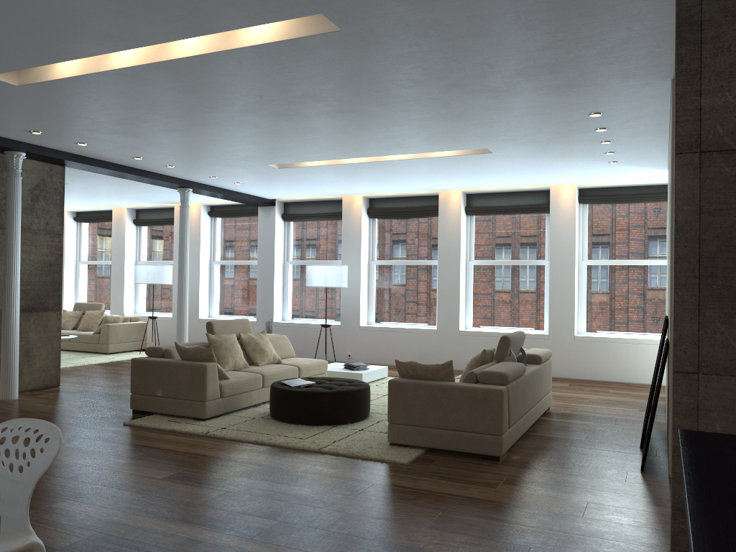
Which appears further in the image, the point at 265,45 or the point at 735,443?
the point at 265,45

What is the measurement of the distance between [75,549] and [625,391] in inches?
293

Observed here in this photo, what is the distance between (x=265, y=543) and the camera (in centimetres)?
343

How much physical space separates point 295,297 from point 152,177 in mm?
4020

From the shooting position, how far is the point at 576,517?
153 inches

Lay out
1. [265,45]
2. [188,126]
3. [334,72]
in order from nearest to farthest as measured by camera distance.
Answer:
[265,45] < [334,72] < [188,126]

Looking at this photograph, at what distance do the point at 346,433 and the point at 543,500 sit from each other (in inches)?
86.2

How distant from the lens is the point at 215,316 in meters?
13.2

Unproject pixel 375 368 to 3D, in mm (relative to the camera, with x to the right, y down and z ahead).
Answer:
(111, 1354, 9347)

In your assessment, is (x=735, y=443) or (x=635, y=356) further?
(x=635, y=356)

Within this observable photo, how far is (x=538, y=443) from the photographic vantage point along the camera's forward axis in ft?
18.8

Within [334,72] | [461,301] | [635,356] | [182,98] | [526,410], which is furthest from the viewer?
[461,301]

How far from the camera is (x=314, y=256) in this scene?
1226 centimetres

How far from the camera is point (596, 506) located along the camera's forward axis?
410 cm

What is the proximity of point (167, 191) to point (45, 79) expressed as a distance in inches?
243

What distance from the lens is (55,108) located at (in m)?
5.92

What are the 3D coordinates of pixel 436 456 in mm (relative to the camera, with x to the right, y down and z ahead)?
(564, 1486, 5241)

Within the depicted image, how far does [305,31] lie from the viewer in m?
4.11

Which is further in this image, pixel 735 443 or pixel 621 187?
pixel 621 187

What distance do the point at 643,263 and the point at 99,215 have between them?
37.6 feet

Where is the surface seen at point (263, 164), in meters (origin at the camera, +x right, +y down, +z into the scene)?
(-1.41, -1.49, 8.57)

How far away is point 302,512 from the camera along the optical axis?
391 centimetres

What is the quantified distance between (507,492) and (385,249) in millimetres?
7571
